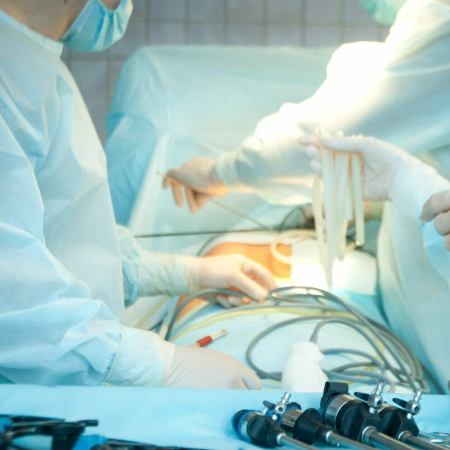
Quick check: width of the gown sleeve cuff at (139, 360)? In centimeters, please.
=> 8.1
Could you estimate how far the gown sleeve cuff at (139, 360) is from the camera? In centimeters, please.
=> 106.5
